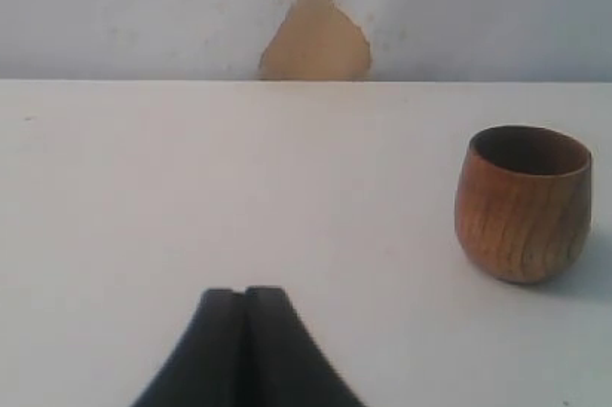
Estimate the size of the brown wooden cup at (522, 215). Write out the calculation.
Physical span: about 8.2 cm
Edges: (519, 284), (527, 127)
Apparent span = sqrt((527 - 519)^2 + (284 - 127)^2) = 157 px
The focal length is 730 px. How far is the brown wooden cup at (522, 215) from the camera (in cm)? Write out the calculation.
Distance = focal length * physical span / apparent span = 730 * 8.2 / 157 = 38.1 cm
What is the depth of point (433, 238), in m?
0.42
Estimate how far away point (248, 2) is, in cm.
64.6
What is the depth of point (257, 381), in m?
0.09
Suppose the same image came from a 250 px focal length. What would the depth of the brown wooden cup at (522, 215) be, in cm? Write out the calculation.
Distance = focal length * physical span / apparent span = 250 * 8.2 / 157 = 13.1 cm
